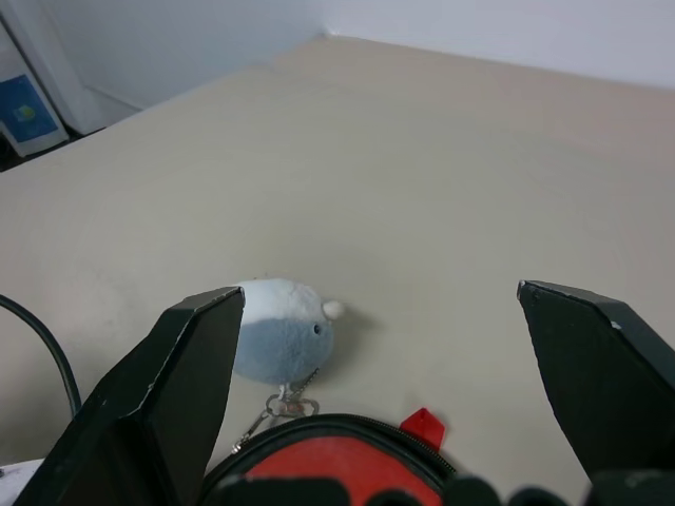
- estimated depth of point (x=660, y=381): 61 mm
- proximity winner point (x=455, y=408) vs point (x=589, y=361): point (x=589, y=361)
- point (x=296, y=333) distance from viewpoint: 215 mm
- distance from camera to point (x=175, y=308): 80 mm
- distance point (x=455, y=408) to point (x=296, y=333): 94 mm
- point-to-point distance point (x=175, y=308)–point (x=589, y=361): 78 mm
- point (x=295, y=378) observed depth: 228 mm
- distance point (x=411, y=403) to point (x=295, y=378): 65 mm
